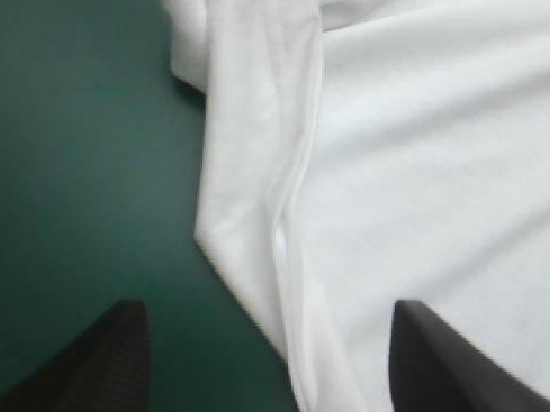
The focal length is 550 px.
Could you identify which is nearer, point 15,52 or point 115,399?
point 115,399

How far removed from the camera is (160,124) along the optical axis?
0.24 m

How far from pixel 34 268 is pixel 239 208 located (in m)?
0.09

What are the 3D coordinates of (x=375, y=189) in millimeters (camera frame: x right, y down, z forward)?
(44, -7, 242)

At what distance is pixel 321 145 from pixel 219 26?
0.07 meters

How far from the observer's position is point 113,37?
9.66 inches

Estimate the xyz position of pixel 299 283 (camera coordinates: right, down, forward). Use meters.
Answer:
(0.010, 0.032, 0.228)

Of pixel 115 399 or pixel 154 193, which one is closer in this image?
pixel 115 399

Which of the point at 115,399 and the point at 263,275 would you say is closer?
the point at 115,399

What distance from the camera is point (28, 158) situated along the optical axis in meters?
0.23

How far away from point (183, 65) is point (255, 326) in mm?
116

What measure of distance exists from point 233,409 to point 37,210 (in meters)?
0.11

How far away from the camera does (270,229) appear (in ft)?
0.76

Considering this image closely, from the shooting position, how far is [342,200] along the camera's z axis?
9.44 inches

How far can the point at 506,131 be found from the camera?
25.4 centimetres

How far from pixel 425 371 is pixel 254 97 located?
162 mm

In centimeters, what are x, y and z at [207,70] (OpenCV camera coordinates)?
(-2.9, -5.9, 24.0)

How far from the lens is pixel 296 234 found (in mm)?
230

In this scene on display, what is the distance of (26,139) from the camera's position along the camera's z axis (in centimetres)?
23.3

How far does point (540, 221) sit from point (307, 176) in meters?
0.10

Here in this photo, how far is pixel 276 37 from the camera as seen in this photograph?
0.818 feet
